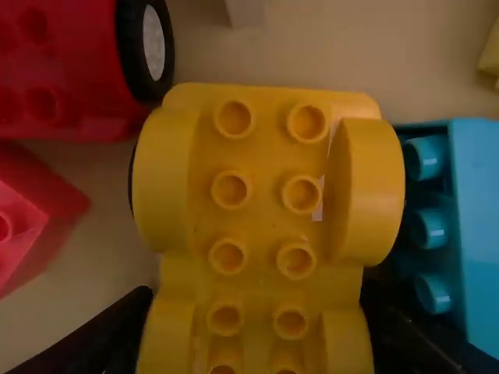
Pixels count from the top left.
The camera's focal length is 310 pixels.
Find the left/right offset of the red block at (35,214) relative to the tips of the gripper. Measure in centimetres.
=> 6.0 cm to the left.
Give me the fingertip distance to the blue block at (479,234). Measure in centimetres.
=> 6.1 cm.
in my own camera frame should I move up or down so I'm pointing straight at the red block at (35,214)
=> Up.
